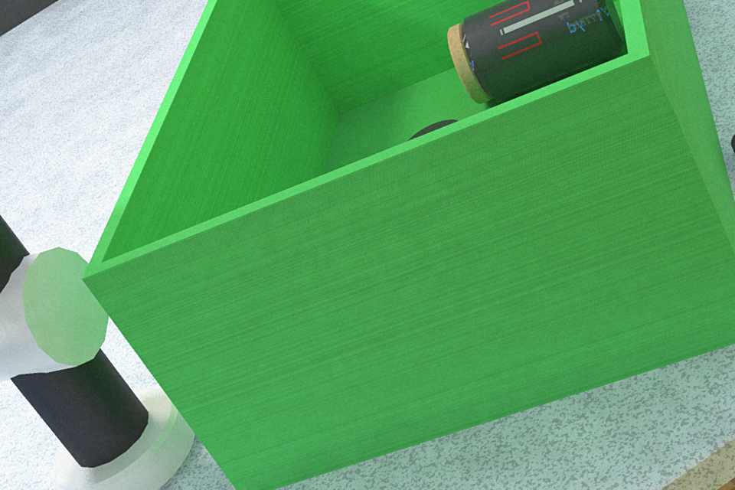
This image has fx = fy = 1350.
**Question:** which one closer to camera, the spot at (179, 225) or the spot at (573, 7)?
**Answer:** The spot at (179, 225)

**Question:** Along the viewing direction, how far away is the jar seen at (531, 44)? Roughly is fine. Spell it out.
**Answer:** One thousand two hundred sixty-two millimetres

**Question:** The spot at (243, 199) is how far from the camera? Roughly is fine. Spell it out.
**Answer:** One thousand one hundred seventy-three millimetres

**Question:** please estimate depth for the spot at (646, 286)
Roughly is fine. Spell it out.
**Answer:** Eight hundred seventy-two millimetres

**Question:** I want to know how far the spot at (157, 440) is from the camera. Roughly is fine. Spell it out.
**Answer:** One thousand sixty-seven millimetres

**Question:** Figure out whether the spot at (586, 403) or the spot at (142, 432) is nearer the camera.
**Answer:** The spot at (586, 403)

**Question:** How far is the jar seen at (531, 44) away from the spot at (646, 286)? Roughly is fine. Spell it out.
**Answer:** Four hundred forty-six millimetres

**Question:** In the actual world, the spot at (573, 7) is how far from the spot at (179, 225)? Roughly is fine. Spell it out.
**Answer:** Four hundred forty-two millimetres

